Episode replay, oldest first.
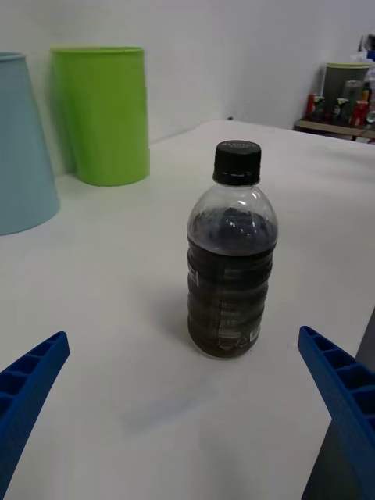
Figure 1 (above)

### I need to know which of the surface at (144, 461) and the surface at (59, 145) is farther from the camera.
The surface at (59, 145).

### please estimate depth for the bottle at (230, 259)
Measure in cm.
21.3 cm.

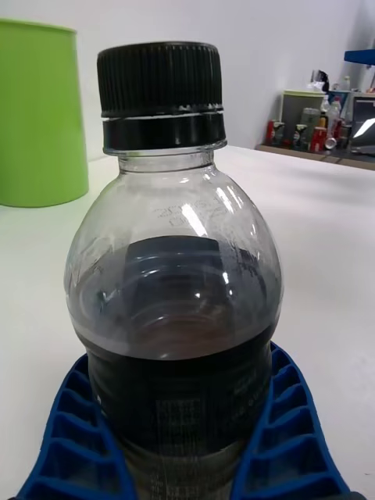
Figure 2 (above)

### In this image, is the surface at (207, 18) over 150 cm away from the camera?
No.

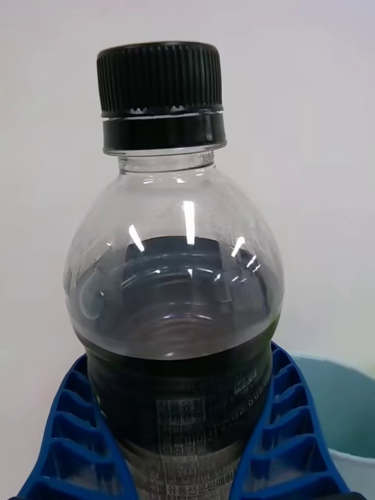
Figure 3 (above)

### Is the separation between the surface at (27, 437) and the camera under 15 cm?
No.

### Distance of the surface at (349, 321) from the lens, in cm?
40.6 cm.

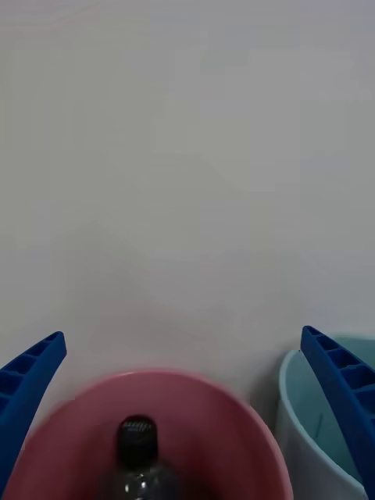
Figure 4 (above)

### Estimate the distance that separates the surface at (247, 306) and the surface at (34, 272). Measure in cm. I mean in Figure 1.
27.9 cm.

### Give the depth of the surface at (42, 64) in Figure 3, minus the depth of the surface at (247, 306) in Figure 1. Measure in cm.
8.3 cm.

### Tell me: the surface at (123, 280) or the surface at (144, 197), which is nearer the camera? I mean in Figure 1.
The surface at (123, 280).

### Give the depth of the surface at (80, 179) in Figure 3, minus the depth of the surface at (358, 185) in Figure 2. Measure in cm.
-26.5 cm.

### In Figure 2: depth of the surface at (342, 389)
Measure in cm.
20.2 cm.

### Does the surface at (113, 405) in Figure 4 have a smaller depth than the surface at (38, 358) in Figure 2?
No.

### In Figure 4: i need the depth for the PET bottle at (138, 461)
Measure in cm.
23.6 cm.

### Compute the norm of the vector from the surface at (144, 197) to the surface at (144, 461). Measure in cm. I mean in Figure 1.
42.5 cm.

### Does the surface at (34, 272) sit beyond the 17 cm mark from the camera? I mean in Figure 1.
Yes.

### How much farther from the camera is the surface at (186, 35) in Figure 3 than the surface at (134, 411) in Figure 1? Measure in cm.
9.4 cm.

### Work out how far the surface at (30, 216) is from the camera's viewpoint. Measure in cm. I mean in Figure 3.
33.5 cm.

